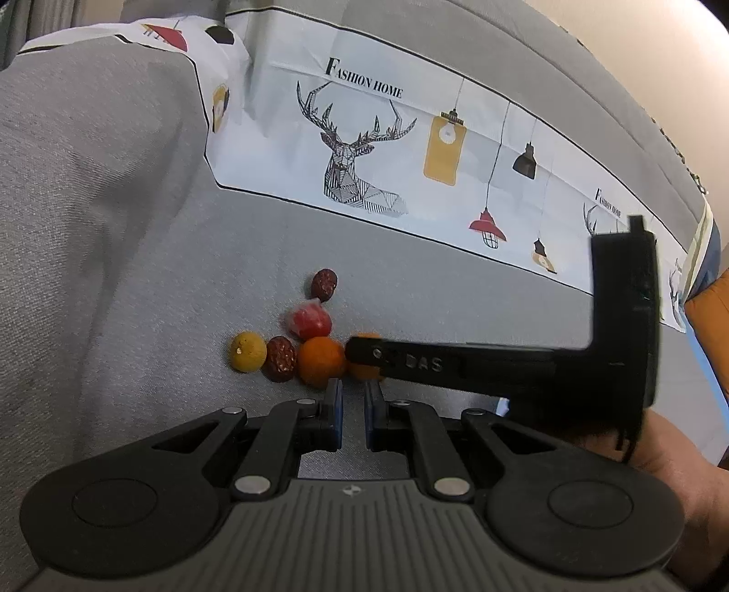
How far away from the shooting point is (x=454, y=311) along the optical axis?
373mm

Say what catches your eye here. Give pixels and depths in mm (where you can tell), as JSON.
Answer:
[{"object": "kumquat", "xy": [364, 366]}, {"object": "round orange", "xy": [321, 361], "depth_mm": 235}, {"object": "orange cushion", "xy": [709, 310]}]

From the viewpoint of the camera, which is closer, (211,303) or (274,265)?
(211,303)

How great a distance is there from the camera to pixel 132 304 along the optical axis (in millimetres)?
215

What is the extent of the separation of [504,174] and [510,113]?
120 millimetres

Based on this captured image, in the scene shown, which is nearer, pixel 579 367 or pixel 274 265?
pixel 579 367

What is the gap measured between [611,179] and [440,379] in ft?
2.583

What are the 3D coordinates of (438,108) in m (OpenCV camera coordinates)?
(0.135, -0.319, 0.473)

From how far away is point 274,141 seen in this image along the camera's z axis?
1.434 ft

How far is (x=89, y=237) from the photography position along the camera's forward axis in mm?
136

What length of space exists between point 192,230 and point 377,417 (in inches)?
10.76

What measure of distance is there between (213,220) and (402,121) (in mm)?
336

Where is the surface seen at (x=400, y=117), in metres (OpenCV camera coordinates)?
(0.070, -0.293, 0.470)

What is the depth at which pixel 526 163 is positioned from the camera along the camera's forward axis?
0.533 meters

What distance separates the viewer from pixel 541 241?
579 mm

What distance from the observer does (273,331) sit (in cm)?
26.4

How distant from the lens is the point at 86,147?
0.394 feet

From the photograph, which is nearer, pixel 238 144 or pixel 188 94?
pixel 188 94
